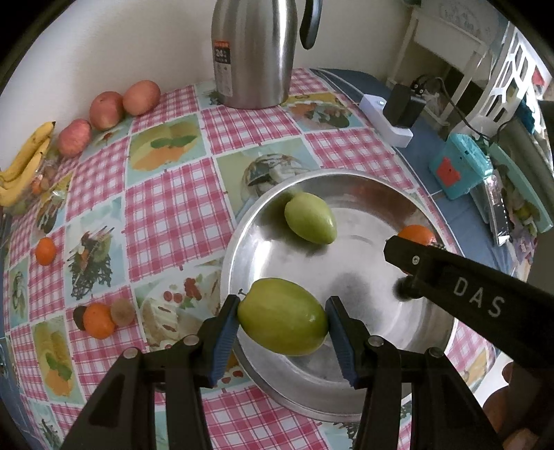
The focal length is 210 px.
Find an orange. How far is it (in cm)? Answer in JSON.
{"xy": [416, 234], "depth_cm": 12.2}
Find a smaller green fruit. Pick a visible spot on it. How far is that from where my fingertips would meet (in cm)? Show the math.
Where the fingertips would meet: at (280, 299), depth ~ 13.1 cm
Smaller green fruit: at (310, 218), depth ~ 17.4 cm
Forward = object depth - fingertip depth = 17.4 - 13.1 = 4.3 cm
Right of the fingertips ~ 2.5 cm
Down from the fingertips ~ -5.6 cm
Straight-line distance = sqrt(forward**2 + right**2 + down**2) = sqrt(4.3**2 + 2.5**2 + (-5.6)**2) = 7.5 cm
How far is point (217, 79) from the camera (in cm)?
23.9
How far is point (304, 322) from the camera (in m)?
0.092
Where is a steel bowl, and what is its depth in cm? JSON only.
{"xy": [346, 180], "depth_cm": 19.9}
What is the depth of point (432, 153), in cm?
28.3
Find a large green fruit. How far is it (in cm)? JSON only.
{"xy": [282, 322], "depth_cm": 9.1}
